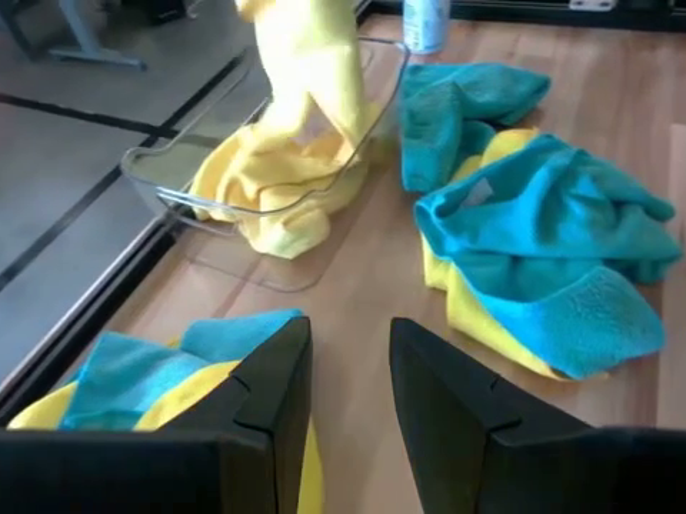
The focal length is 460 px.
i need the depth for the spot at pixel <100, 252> 1.653 m.
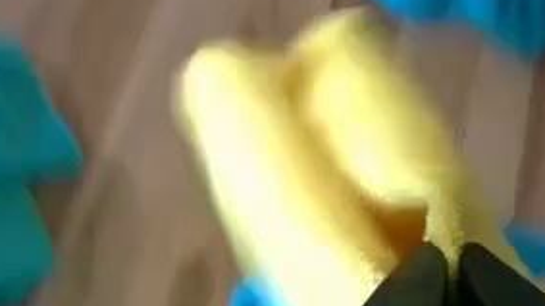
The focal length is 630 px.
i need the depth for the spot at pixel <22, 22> 0.345 m.
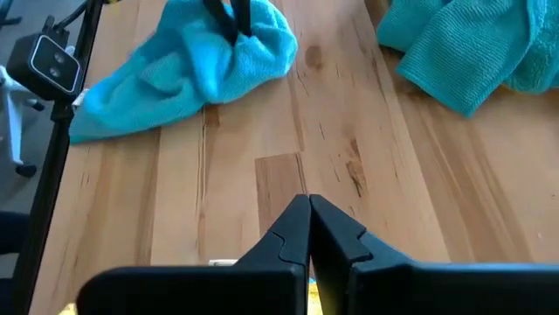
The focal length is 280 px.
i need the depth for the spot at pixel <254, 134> 0.255 m.
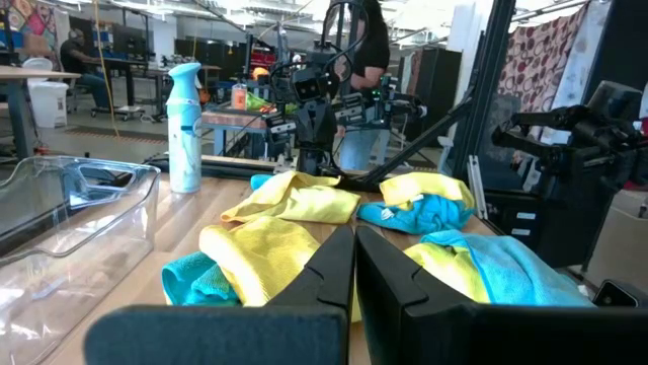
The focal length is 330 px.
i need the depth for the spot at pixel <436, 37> 4.014 m.
